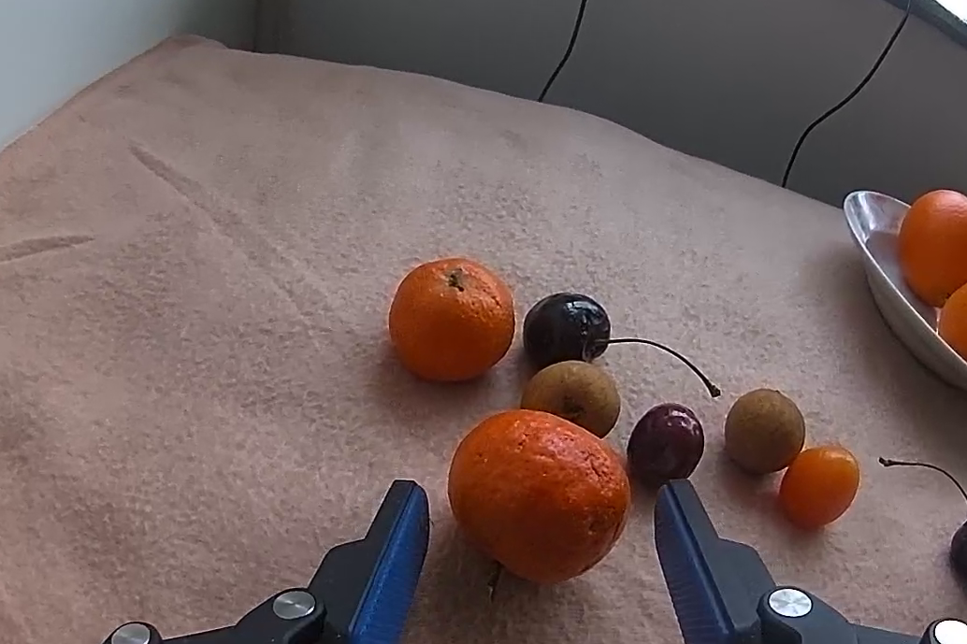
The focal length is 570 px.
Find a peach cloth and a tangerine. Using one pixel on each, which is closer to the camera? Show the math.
Peach cloth: at (124, 389), depth: about 13.0 cm
Tangerine: at (541, 494), depth: about 11.0 cm
Comparison: 11.0 < 13.0
Closer to the camera: tangerine
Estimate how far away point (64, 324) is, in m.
0.135
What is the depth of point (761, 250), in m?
0.284
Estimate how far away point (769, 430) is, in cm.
16.7
